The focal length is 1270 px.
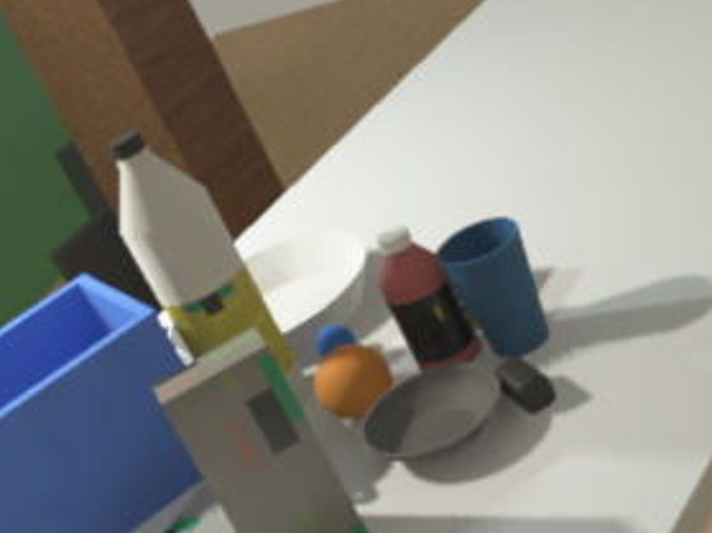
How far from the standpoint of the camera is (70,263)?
2869 mm

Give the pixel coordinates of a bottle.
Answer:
(192,258)

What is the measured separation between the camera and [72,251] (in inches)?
113.27

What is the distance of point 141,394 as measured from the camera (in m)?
1.14

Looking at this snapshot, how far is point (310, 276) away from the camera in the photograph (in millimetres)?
1480

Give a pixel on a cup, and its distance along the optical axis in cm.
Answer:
(496, 284), 110.9 cm

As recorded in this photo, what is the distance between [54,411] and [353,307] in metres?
0.37

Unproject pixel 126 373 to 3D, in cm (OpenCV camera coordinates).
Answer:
(-20.8, 9.7, 113.3)

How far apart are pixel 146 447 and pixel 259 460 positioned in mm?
234

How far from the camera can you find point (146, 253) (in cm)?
114.2

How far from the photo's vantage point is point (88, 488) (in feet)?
3.71

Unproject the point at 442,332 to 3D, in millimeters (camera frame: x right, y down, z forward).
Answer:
(76, 60, 1156)

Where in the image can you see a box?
(261,460)

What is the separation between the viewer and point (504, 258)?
1101 millimetres

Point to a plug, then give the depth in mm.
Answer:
(524, 383), 1052 mm

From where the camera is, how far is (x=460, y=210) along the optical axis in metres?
1.47
